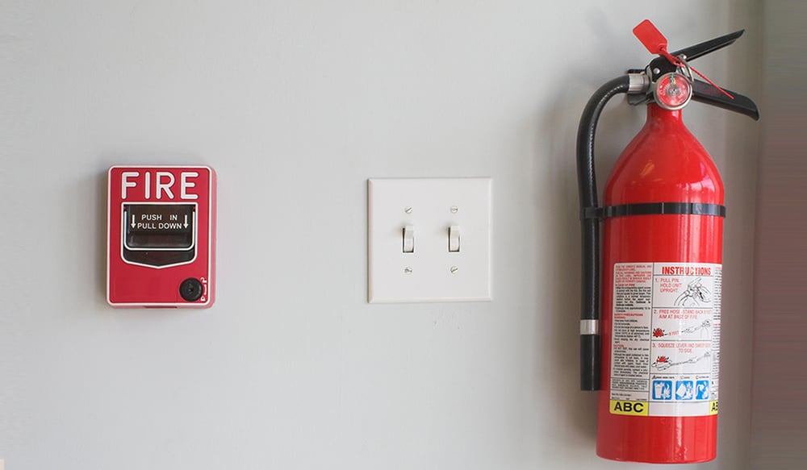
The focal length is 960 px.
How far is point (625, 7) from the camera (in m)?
0.917
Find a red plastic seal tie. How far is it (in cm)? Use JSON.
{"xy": [661, 49], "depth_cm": 87.7}
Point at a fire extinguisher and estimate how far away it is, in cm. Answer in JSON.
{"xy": [654, 265], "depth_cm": 84.1}
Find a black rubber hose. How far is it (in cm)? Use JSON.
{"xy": [591, 230], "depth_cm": 88.0}
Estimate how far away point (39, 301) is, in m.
0.874
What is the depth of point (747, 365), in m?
0.921
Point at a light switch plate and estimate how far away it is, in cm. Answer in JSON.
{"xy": [428, 240], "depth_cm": 90.1}
